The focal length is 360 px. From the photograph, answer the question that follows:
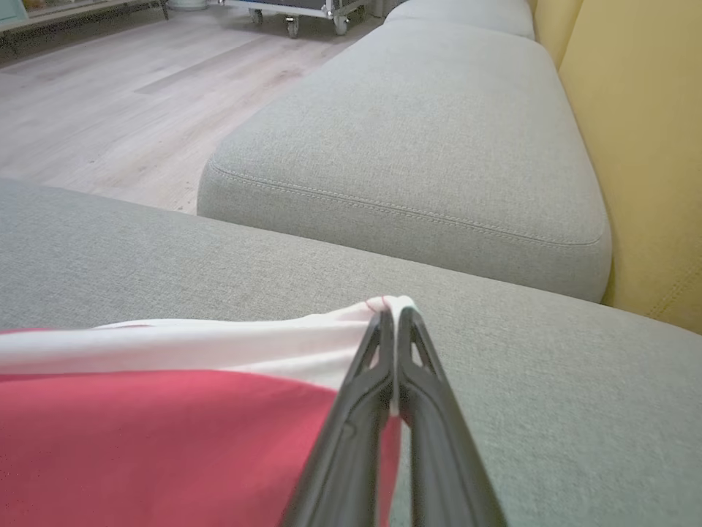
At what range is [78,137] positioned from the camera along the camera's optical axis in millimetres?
1283

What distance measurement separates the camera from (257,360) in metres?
0.172

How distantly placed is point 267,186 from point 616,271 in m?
0.450

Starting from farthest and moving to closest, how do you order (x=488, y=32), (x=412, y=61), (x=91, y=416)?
(x=488, y=32) > (x=412, y=61) > (x=91, y=416)

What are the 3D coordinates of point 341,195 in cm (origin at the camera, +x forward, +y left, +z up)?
(44.3, 1.0, 8.1)

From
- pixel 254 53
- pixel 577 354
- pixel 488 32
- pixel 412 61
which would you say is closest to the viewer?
pixel 577 354

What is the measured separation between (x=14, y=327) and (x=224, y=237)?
14.8 cm

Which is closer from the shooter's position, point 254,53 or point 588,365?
point 588,365

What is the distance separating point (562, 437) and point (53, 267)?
355 mm

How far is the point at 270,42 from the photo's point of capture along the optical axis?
2248mm

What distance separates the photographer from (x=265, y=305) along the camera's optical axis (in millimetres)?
250

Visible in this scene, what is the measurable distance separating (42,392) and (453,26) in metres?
1.245

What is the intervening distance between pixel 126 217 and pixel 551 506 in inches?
15.05

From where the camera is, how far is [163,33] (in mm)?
2311

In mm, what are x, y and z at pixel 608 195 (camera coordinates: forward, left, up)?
(490, -374, 100)

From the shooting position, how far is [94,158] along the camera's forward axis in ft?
3.896

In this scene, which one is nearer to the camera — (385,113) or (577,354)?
(577,354)

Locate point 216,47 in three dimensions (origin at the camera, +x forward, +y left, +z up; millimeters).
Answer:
(2132, 729, 1182)

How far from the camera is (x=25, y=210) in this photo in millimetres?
339

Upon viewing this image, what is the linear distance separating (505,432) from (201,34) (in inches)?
108.54

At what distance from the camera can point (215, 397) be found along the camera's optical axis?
15.9 centimetres

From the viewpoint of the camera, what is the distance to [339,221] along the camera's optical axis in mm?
445
